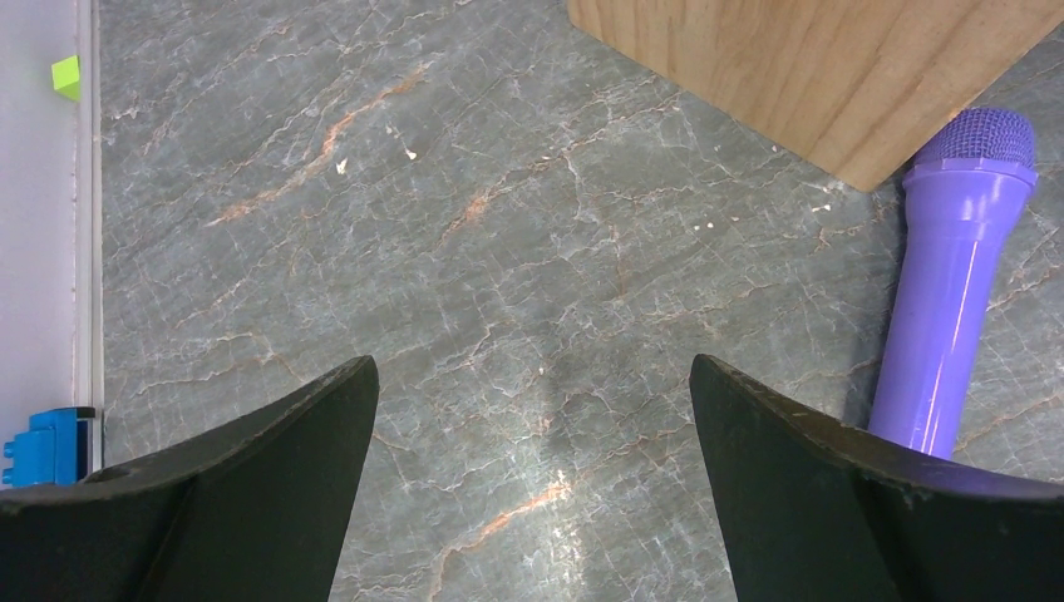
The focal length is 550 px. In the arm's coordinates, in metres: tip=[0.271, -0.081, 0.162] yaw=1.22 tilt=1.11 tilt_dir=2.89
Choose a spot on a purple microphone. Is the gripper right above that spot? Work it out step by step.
Purple microphone: pixel (969, 178)
Where the gripper would land: (589, 396)
Offset right in the picture ≈ 0.174 m
Offset up in the picture ≈ 0.089 m
Picture right, in the arm's axes = (cos(yaw), sin(yaw)) = (cos(1.22), sin(1.22)) = (0.344, 0.939)
Picture up, in the arm's axes = (-sin(yaw), cos(yaw)) = (-0.939, 0.344)
Move = offset right × picture right + offset up × picture up = 0.174 × (0.344, 0.939) + 0.089 × (-0.939, 0.344) = (-0.024, 0.194) m
Target = tip + move = (0.271, -0.081) + (-0.024, 0.194) = (0.247, 0.113) m
Length of the move = √((-0.024)² + 0.194²) = 0.195 m
Lined up (within 0.02 m)? 0.195 ≥ 0.02, so no
